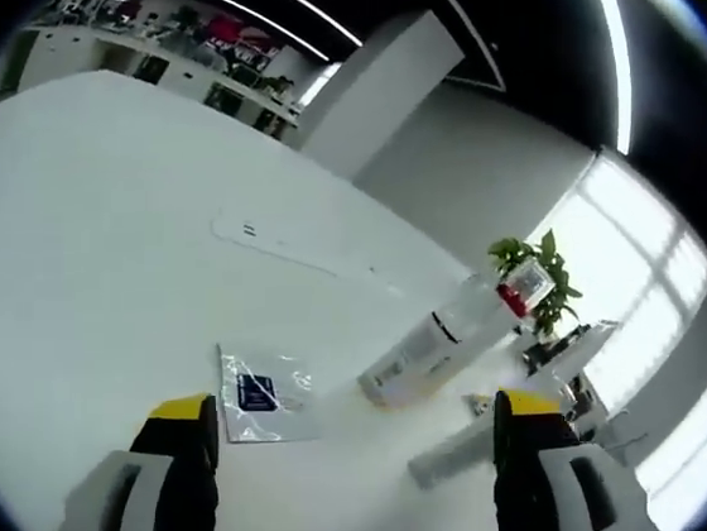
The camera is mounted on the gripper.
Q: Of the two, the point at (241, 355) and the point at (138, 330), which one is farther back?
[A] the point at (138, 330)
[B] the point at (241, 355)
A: [B]
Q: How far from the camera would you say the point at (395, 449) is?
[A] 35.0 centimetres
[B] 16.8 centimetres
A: [B]
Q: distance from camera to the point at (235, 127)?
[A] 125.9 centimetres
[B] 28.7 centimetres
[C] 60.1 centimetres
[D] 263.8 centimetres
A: [C]
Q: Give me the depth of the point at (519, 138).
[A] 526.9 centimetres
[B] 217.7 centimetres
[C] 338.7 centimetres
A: [B]
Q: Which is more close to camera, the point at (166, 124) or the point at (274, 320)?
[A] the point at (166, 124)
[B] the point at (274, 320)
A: [B]
